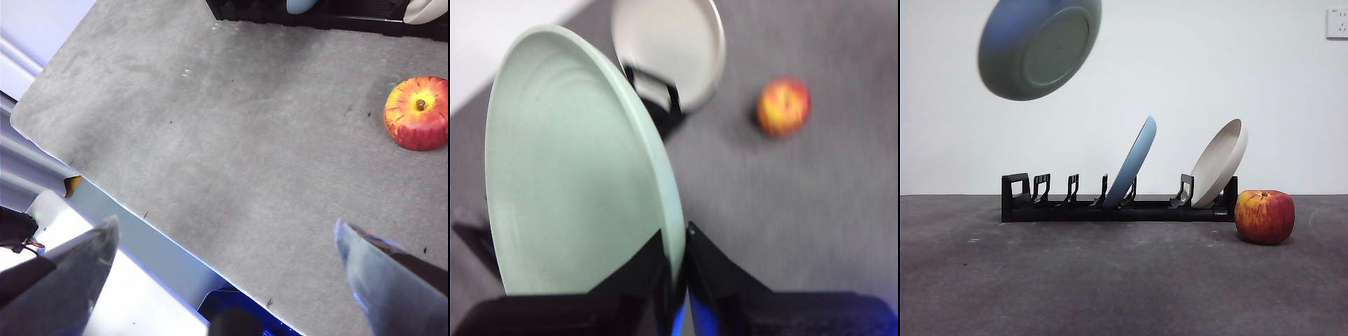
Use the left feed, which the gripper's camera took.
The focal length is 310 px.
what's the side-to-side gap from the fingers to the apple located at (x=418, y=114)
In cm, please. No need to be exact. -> 18 centimetres right.
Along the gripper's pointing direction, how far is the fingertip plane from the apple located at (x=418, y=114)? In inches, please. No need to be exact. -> 7 inches.
